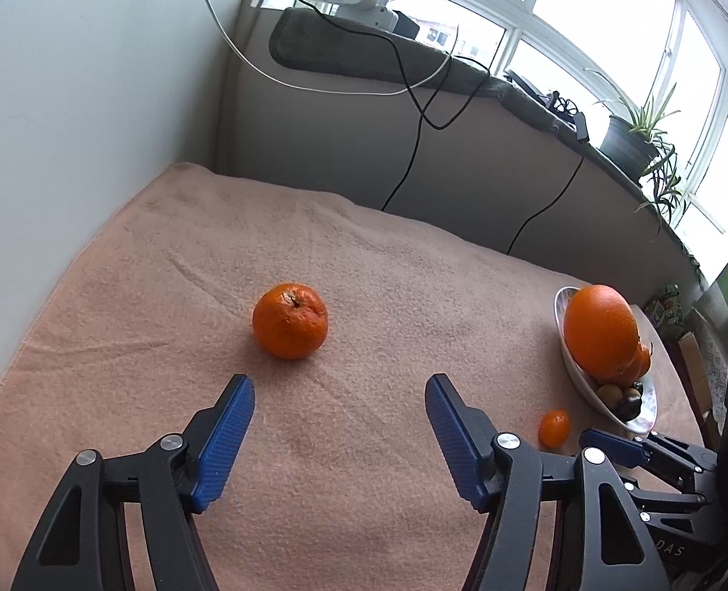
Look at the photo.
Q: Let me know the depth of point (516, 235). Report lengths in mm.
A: Close to 505mm.
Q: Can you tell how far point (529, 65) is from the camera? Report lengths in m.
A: The depth is 0.900m.
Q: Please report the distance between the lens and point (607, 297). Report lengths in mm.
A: Somewhere near 190mm.
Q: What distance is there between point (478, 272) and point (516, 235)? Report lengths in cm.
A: 26.8cm
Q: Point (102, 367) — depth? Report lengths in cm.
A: Approximately 11.8cm.
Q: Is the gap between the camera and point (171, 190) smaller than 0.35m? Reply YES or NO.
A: YES
